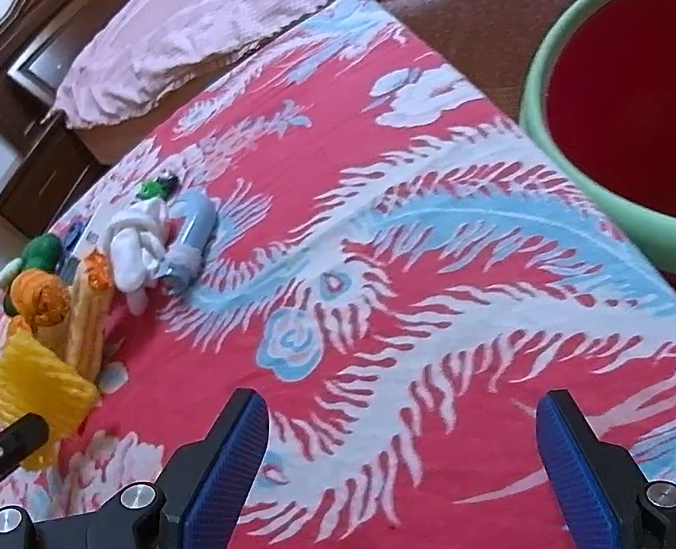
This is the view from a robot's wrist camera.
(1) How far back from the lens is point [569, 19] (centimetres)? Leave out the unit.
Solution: 25.0
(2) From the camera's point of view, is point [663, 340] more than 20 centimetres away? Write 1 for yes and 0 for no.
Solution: 0
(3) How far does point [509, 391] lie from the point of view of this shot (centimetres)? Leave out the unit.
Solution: 13.8
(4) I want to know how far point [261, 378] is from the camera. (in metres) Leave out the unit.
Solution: 0.199
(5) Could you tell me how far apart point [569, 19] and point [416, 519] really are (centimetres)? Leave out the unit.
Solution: 28.5
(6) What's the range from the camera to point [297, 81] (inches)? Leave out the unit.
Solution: 13.7
